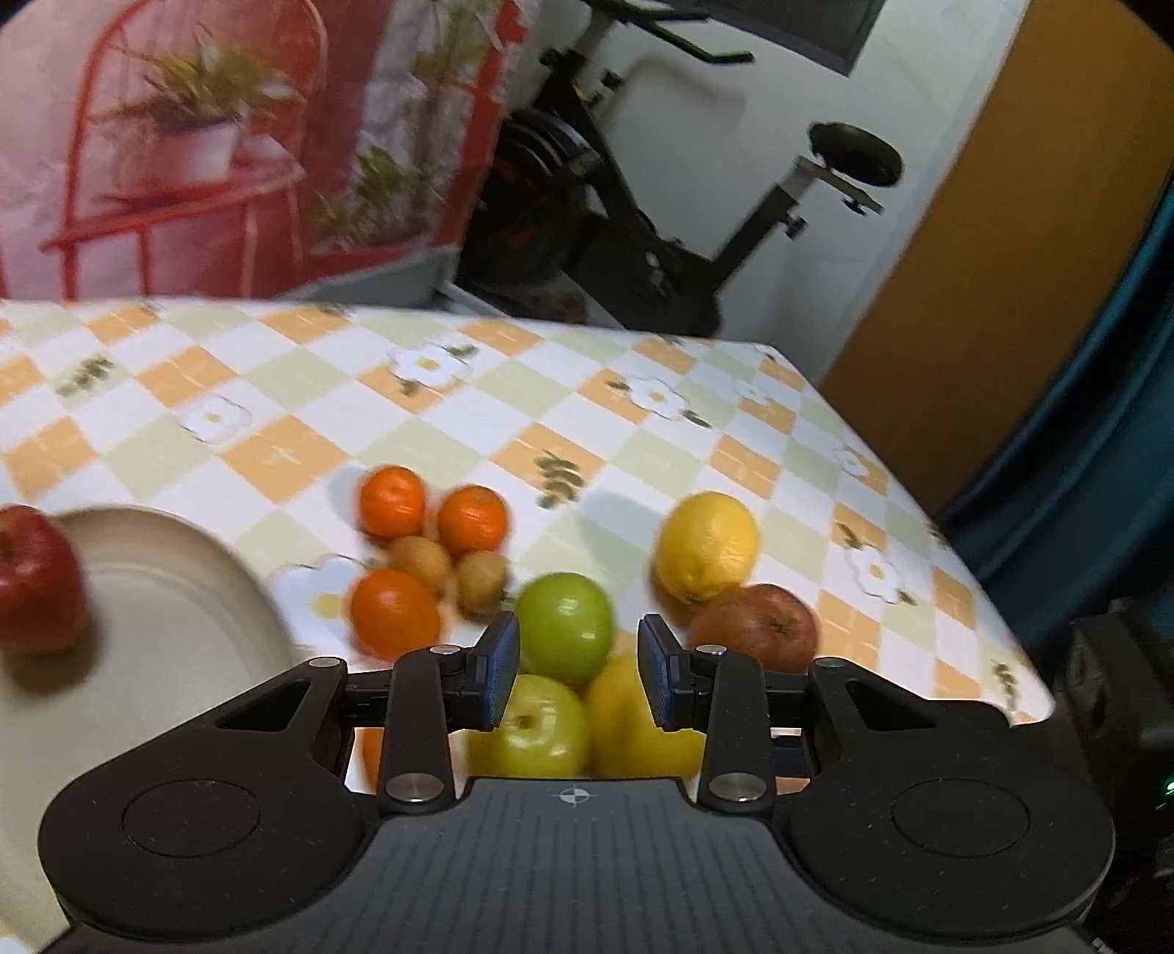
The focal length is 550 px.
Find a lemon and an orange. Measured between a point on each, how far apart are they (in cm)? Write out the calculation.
Lemon: at (706, 548), depth ≈ 26.4 cm
Orange: at (470, 518), depth ≈ 25.3 cm
Gap in the image plane ≈ 11.4 cm
Depth gap = 26.4 - 25.3 = 1.1 cm
Straight-line distance = sqrt(gap in the image plane^2 + depth gap^2) = sqrt(11.4^2 + 1.1^2) = 11.5 cm
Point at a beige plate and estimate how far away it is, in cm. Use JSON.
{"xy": [185, 627], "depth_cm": 18.4}
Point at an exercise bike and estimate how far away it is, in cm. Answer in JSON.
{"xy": [536, 227], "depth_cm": 123.4}
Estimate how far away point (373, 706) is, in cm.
9.3
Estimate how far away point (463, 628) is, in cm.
24.3
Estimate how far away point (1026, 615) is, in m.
0.540
